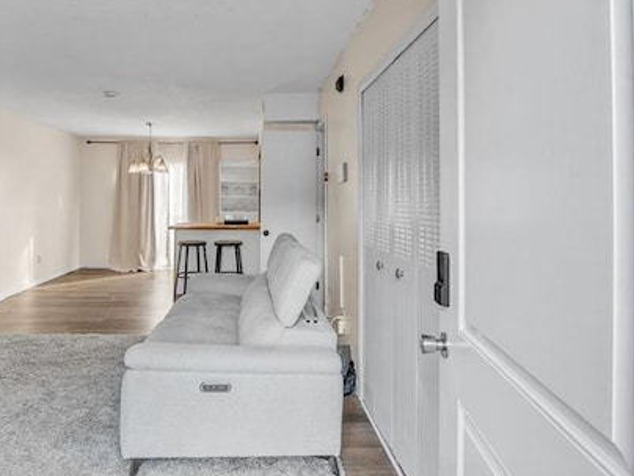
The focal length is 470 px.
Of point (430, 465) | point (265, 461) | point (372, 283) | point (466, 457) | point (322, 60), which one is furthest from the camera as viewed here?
point (322, 60)

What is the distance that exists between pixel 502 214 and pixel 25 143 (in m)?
6.64

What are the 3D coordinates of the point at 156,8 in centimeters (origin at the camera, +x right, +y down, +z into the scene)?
(-93, -131, 257)

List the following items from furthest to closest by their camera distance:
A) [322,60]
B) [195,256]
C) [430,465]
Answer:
1. [195,256]
2. [322,60]
3. [430,465]

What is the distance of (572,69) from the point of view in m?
0.58

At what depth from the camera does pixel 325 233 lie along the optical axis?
4415mm

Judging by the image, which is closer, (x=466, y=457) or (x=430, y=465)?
(x=466, y=457)

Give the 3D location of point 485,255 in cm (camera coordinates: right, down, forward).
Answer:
(28, 3, 85)

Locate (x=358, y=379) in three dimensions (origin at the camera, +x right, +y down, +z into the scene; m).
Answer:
(0.25, 0.90, 3.11)

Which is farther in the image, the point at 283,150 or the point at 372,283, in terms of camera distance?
the point at 283,150

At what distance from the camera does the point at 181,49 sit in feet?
10.7

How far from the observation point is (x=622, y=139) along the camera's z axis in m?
0.51

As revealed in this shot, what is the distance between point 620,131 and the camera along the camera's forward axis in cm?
51

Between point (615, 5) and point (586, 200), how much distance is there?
7.9 inches

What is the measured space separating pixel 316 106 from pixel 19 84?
2838 mm

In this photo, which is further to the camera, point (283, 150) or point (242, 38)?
point (283, 150)

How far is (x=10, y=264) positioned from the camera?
18.3 ft

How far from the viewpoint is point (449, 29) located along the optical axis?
40.6 inches

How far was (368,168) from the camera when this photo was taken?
2.76 meters

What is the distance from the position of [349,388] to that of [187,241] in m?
3.67

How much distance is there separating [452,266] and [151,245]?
25.0 ft

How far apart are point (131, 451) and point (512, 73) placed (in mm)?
2000

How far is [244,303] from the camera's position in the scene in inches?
104
